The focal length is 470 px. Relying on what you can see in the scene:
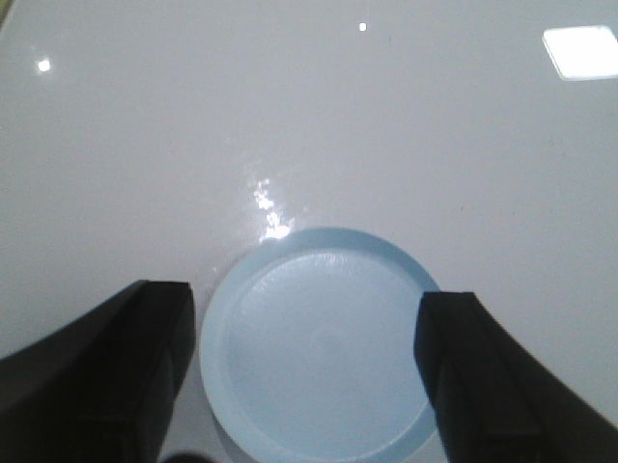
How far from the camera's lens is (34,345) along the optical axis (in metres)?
0.082

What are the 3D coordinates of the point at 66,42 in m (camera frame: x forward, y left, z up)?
(0.588, 0.300, 0.206)

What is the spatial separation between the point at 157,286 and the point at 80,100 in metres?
0.493

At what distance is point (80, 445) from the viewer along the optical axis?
74 mm

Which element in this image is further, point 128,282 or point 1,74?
point 1,74

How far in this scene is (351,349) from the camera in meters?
0.362

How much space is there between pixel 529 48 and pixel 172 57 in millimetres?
409

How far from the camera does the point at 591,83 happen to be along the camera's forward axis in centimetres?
50.0

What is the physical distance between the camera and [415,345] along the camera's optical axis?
0.110 meters

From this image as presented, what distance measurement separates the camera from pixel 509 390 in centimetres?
7.9

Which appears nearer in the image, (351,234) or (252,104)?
(351,234)

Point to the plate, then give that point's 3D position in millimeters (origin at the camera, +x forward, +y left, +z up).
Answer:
[319,347], at (364, -7, -106)

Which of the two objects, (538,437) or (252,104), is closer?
(538,437)

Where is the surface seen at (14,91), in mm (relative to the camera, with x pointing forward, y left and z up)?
(544, 336, 136)

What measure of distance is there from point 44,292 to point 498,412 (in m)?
0.416

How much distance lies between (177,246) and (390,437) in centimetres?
23.2

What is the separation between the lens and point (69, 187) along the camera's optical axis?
1.519ft

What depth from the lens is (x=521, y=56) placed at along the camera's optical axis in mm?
529
